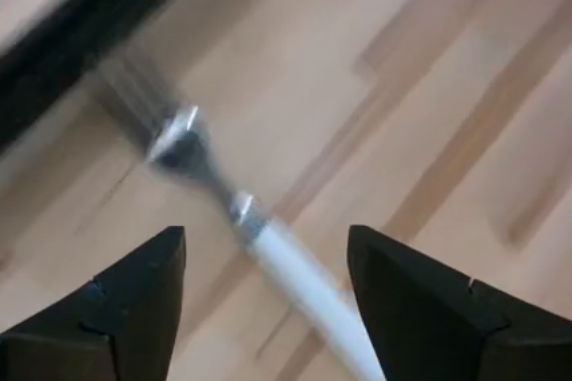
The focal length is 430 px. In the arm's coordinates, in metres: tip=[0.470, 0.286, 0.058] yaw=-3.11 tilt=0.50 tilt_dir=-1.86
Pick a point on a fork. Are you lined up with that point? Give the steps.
Fork: at (205, 181)
Where the gripper would land: (237, 239)
Gap right in the picture ≈ -0.012 m
Gap up in the picture ≈ 0.020 m
Picture right, in the arm's axes = (cos(yaw), sin(yaw)) = (cos(-3.11), sin(-3.11)) = (-1.000, -0.032)
Picture up, in the arm's axes = (-sin(yaw), cos(yaw)) = (0.032, -1.000)
Move = gap right × picture right + gap up × picture up = -0.012 × (-1.000, -0.032) + 0.020 × (0.032, -1.000) = (0.013, -0.020) m
Target = tip + move = (0.470, 0.286) + (0.013, -0.020) = (0.483, 0.266) m
Distance to move = √(0.013² + (-0.020)²) = 0.024 m
Lined up (within 0.02 m)? 0.024 ≥ 0.02, so no
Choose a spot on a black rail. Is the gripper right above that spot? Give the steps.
Black rail: at (4, 127)
Where the gripper would land: (237, 239)
Gap right in the picture ≈ -0.080 m
Gap up in the picture ≈ 0.037 m
Picture right, in the arm's axes = (cos(yaw), sin(yaw)) = (cos(-3.11), sin(-3.11)) = (-1.000, -0.032)
Picture up, in the arm's axes = (-sin(yaw), cos(yaw)) = (0.032, -1.000)
Move = gap right × picture right + gap up × picture up = -0.080 × (-1.000, -0.032) + 0.037 × (0.032, -1.000) = (0.081, -0.034) m
Target = tip + move = (0.470, 0.286) + (0.081, -0.034) = (0.551, 0.252) m
Distance to move = √(0.081² + (-0.034)²) = 0.088 m
Lined up (within 0.02 m)? 0.088 ≥ 0.02, so no
